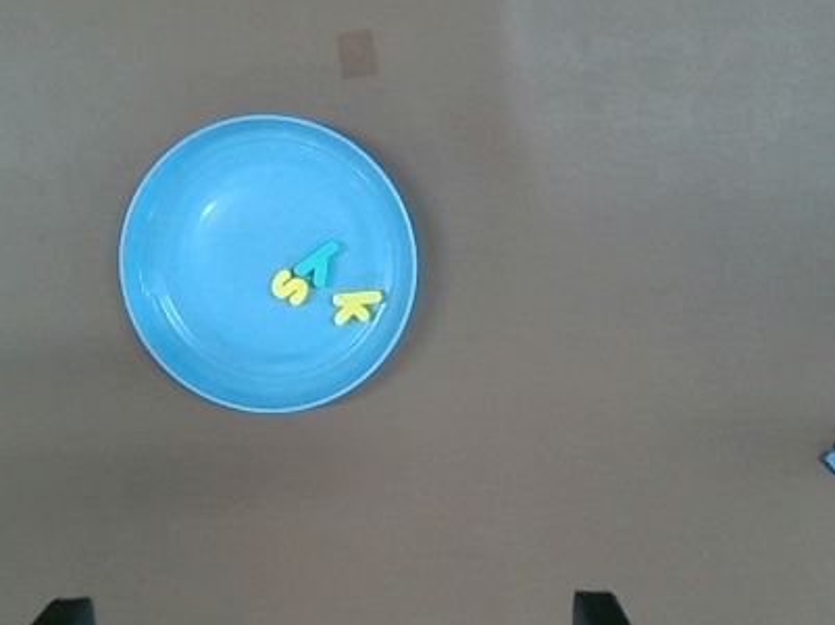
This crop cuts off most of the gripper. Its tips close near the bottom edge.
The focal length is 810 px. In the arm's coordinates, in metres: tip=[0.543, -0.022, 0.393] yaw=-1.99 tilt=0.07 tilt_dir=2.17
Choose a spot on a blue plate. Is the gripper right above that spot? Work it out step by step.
Blue plate: pixel (250, 192)
Where the gripper would land: (394, 315)
Offset right in the image ≈ -0.097 m
Offset up in the image ≈ 0.082 m
Image right, in the arm's axes = (cos(yaw), sin(yaw)) = (cos(-1.99), sin(-1.99)) = (-0.407, -0.913)
Image up, in the arm's axes = (-sin(yaw), cos(yaw)) = (0.913, -0.407)
Move = offset right · image right + offset up · image up = -0.097 · (-0.407, -0.913) + 0.082 · (0.913, -0.407) = (0.114, 0.055) m
Goal = tip + move = (0.543, -0.022) + (0.114, 0.055) = (0.657, 0.033) m
Distance to move = √(0.114² + 0.055²) = 0.127 m
Lined up (within 0.02 m)? 0.127 ≥ 0.02, so no
